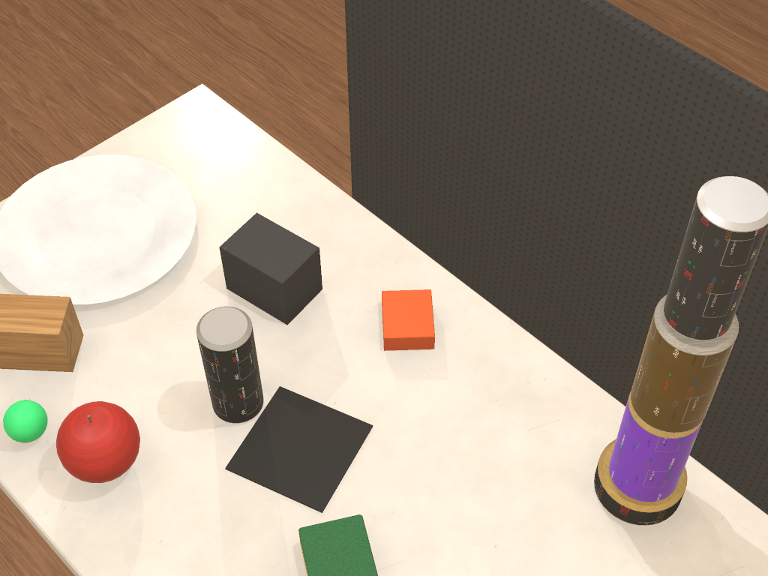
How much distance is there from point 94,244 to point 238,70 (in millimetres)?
1407

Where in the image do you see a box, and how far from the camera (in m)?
[408, 320], 1.214 m

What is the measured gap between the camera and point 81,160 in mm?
1384

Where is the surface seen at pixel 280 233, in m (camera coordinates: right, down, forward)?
(-0.113, -0.059, 1.229)

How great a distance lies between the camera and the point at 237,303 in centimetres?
126.1

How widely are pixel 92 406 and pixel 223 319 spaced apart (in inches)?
6.09

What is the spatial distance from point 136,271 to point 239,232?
13.8cm

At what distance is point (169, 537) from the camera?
3.548 ft

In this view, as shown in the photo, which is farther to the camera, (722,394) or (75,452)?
(722,394)

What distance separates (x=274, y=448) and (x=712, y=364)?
45.7 centimetres

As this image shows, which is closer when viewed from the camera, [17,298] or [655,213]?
[17,298]

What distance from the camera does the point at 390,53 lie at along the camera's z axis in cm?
161.4

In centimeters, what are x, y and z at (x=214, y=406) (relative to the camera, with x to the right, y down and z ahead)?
(-17.3, 12.1, 115.3)

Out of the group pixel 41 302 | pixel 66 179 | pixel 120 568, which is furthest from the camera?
pixel 66 179

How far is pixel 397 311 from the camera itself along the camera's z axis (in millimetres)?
1222

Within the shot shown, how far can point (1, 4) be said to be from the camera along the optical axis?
2801 mm

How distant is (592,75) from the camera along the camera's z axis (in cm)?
132.9

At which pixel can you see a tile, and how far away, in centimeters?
(300,448), 114.0 centimeters

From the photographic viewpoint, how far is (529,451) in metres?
1.140
